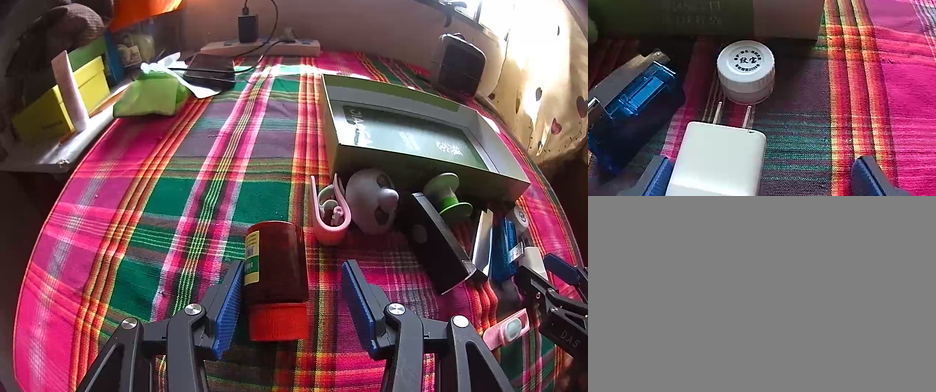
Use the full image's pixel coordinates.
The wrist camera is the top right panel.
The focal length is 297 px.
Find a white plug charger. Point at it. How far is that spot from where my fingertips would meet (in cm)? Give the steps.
Where the fingertips would meet: pixel (762, 166), depth: about 12.9 cm
White plug charger: pixel (717, 180), depth: about 10.0 cm
Ahead = object depth - fingertip depth = 10.0 - 12.9 = -2.9 cm
Right of the fingertips: about -1.6 cm
Down from the fingertips: about -0.3 cm
Distance = sqrt(ahead^2 + right^2 + down^2) = sqrt((-2.9)^2 + (-1.6)^2 + (-0.3)^2) = 3.3 cm
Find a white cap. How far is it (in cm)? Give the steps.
Pixel: (746, 69)
Edge pixels: (745, 40), (745, 105)
Apparent size = 105 - 40 = 65 px
True size: about 3.1 cm
Depth = focal length * true size / apparent size = 297 * 3.1 / 65 = 14.2 cm
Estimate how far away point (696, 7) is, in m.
0.153
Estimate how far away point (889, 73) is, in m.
0.153
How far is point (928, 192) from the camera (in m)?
0.111
